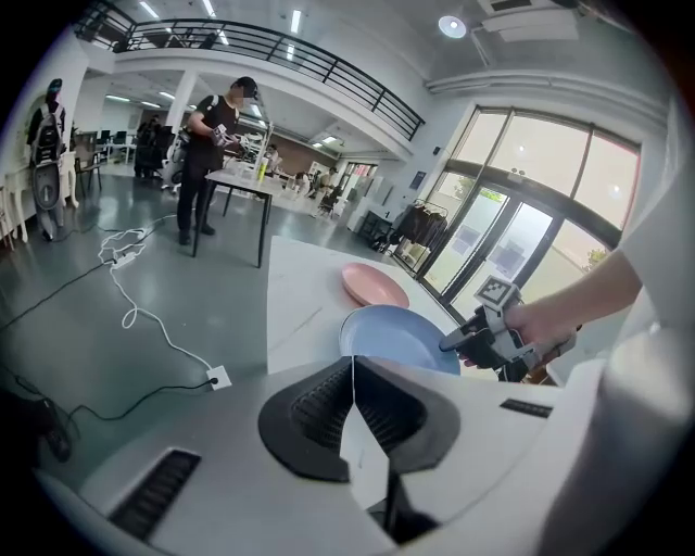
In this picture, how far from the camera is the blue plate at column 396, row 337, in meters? From the viewpoint of this photo, the blue plate at column 396, row 337 is 0.360 meters away.
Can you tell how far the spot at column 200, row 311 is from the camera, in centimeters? The spot at column 200, row 311 appears at a camera distance of 87.8 centimeters.
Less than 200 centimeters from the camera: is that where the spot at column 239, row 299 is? Yes.
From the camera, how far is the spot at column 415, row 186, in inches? The spot at column 415, row 186 lies at roughly 135.4 inches from the camera.
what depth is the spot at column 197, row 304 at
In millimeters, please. The spot at column 197, row 304 appears at a camera distance of 899 millimeters.
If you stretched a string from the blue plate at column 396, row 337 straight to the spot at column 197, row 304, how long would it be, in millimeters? From the blue plate at column 396, row 337 to the spot at column 197, row 304 it is 1291 millimeters.
